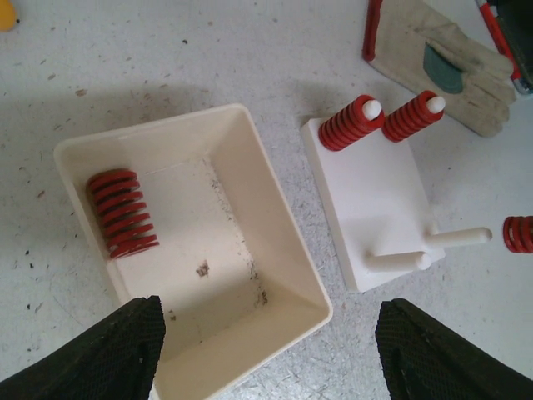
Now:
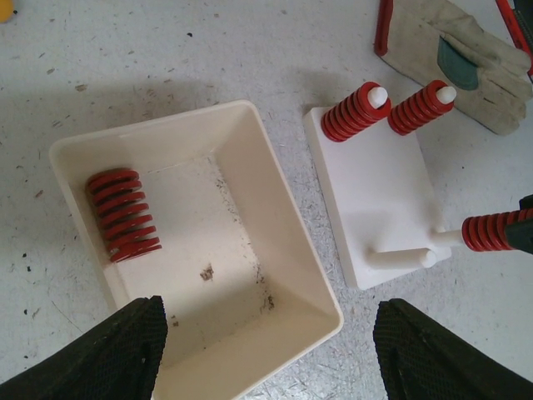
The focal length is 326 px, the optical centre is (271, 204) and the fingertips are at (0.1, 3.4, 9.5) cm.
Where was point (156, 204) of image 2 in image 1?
[153, 203]
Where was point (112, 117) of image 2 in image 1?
[111, 121]
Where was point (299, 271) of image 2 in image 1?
[291, 266]
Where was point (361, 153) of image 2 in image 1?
[358, 162]
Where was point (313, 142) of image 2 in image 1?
[311, 151]
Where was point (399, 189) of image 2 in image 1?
[394, 195]
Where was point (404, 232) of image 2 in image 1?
[400, 236]
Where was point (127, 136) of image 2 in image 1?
[126, 138]
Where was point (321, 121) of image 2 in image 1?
[319, 131]
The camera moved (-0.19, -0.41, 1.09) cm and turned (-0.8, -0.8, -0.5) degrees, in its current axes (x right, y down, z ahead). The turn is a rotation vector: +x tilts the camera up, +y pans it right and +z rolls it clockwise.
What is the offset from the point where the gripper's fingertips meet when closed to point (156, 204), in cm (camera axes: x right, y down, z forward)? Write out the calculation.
Match in image 1: (153, 203)
Lens distortion: small
Without the rotation = (153, 203) rotated by (0.8, 0.8, 0.5) degrees = (158, 197)
Disparity in y = 197 − 204 = -7 px, too small to triangulate
Estimated depth ≈ 22.5 cm
Right of the camera = (x − centre x) × depth / focal length = (156 − 271) × 22.5 / 326 = -7.9 cm
Down from the camera = (y − centre y) × depth / focal length = (204 − 204) × 22.5 / 326 = 0.0 cm
Offset = (right, down, depth) − fingertips = (-7.9, 0.0, 22.5) − (0.1, 3.4, 9.5) = (-8.0, -3.4, 13.0) cm
If I closed now, would that point be between the fingertips? no
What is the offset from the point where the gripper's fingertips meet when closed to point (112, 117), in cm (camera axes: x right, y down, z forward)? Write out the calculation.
Match in image 1: (111, 121)
Lens distortion: small
Without the rotation = (111, 121) rotated by (0.8, 0.8, 0.5) degrees = (117, 115)
Disparity in x = 117 − 112 = 5 px, too small to triangulate
Estimated depth ≈ 22.6 cm
Right of the camera = (x − centre x) × depth / focal length = (112 − 271) × 22.6 / 326 = -11.0 cm
Down from the camera = (y − centre y) × depth / focal length = (117 − 204) × 22.6 / 326 = -6.0 cm
Offset = (right, down, depth) − fingertips = (-11.0, -6.0, 22.6) − (0.1, 3.4, 9.5) = (-11.1, -9.4, 13.1) cm
If I closed now, would that point be between the fingertips? no
